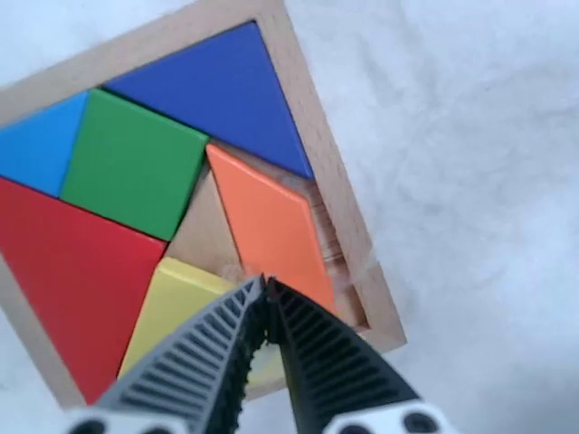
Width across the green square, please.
0.037 meters.

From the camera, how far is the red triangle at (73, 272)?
0.133 meters.

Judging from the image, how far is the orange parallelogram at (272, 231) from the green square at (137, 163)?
0.046 meters.

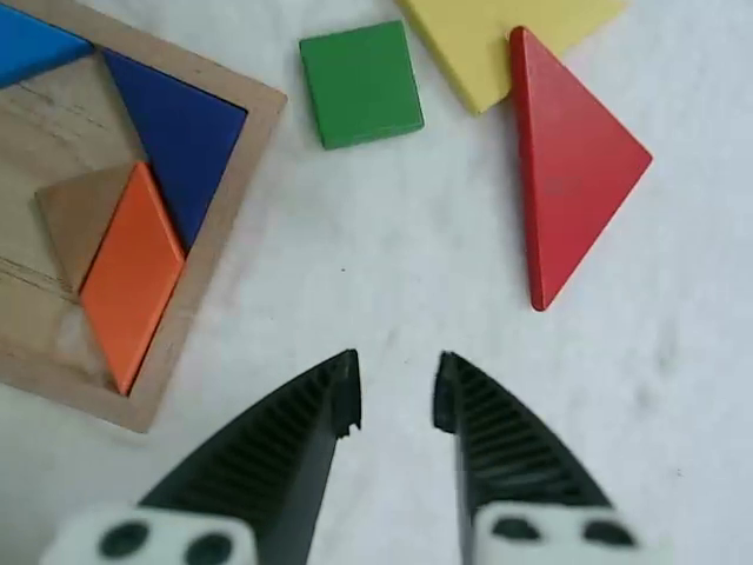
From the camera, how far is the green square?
0.177 meters.

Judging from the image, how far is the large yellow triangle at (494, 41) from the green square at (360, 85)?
0.049 meters.

